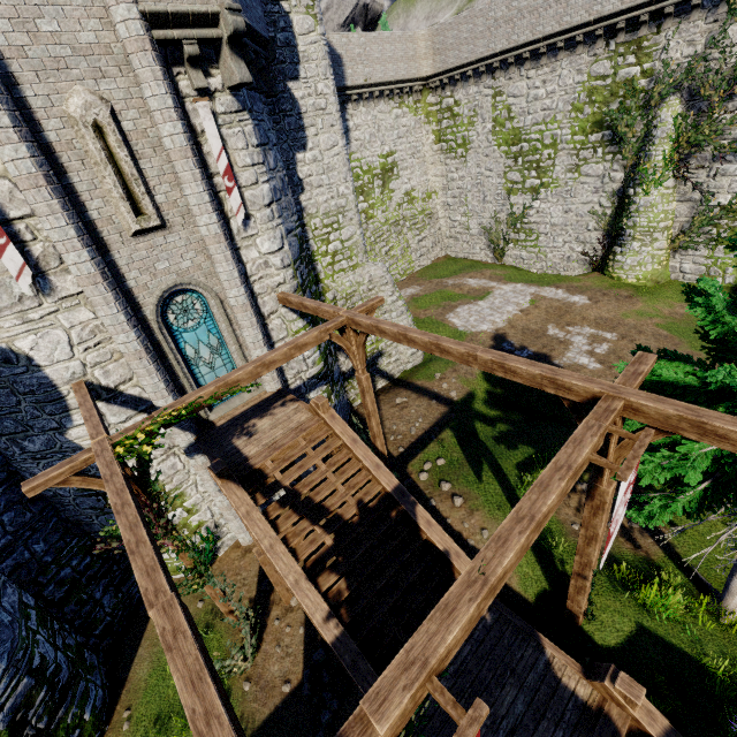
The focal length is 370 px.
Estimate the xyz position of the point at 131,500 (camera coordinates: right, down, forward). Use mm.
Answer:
(-3286, 1831, 5117)

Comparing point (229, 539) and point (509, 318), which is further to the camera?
point (509, 318)

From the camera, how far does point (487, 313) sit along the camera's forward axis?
22906mm

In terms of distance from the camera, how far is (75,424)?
9.22m

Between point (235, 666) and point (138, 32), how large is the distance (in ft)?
48.3

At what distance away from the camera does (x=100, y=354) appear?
9.04 m

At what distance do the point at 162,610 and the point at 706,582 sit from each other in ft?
39.6

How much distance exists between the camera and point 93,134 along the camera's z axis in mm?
7699

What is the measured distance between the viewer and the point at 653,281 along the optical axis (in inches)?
883

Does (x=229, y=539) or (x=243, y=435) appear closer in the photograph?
(x=243, y=435)

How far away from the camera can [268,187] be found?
10773mm

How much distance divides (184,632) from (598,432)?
5.02 metres

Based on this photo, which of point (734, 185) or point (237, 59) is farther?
point (734, 185)

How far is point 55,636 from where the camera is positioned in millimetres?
9422

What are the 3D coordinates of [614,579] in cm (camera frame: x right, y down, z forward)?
(602, 517, 902)

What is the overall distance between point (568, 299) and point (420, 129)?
17.6 meters

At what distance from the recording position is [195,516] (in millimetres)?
12023

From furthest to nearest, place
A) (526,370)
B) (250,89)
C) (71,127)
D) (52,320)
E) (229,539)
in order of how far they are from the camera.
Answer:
1. (229,539)
2. (250,89)
3. (52,320)
4. (71,127)
5. (526,370)

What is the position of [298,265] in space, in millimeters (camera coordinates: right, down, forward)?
(-2388, -3533, 12633)

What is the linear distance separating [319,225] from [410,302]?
1110 cm

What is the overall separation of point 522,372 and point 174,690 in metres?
12.3

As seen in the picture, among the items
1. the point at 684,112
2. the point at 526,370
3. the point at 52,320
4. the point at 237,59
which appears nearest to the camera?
the point at 526,370

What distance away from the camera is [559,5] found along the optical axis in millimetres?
19891
